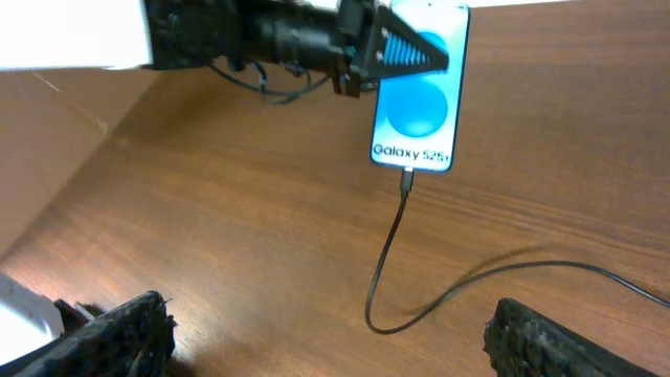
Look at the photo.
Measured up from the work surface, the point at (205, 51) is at 0.279 meters.
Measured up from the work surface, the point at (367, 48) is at 0.228 meters.
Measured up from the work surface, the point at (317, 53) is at 0.232 meters.
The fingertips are 0.304 meters off the work surface.
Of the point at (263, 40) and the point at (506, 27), the point at (263, 40) is higher.
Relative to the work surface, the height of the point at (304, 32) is 0.249 meters.
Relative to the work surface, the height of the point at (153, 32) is 0.312 meters.
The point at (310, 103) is 0.000 meters above the work surface.
